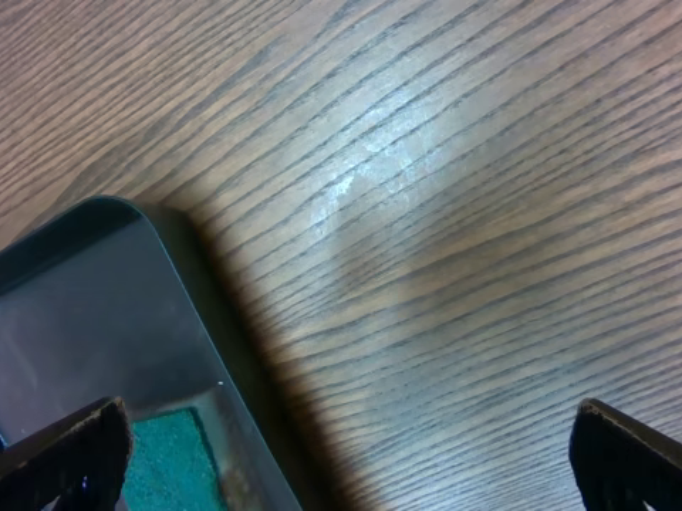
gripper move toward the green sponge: 3.4 inches to the left, 4.6 inches down and 3.3 inches forward
